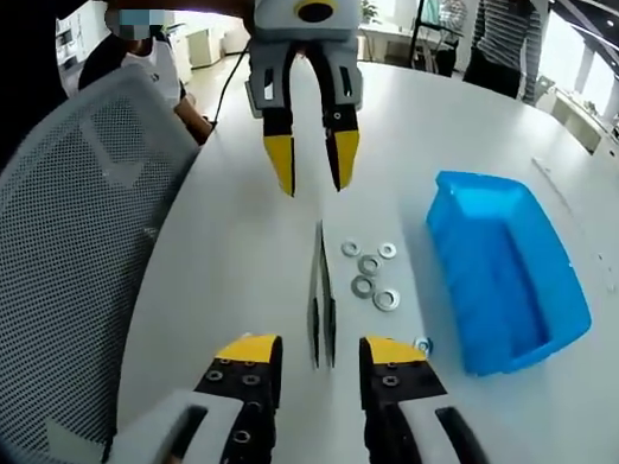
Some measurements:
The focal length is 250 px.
Operator: the depth at point column 142, row 241? Measure in cm. Digits only.
Robot: 22.1
Operator: the depth at point column 343, row 262? Measure in cm. Digits only.
Robot: 19.7
Operator: the depth at point column 159, row 167? Measure in cm. Digits only.
Robot: 25.4
Operator: the depth at point column 336, row 128? Measure in cm. Digits only.
Robot: 17.7
Operator: the depth at point column 199, row 51? Measure in cm. Digits only.
Robot: 284.0
Operator: the depth at point column 218, row 21? Measure in cm. Digits only.
Robot: 286.8
Operator: how far between point column 152, row 400 and point column 336, row 128
Measure in cm. Digits only.
Robot: 24.4
Operator: Give the 3D distance separating point column 343, row 262 and point column 159, row 167. Measure in cm. Digits only.
Robot: 23.6
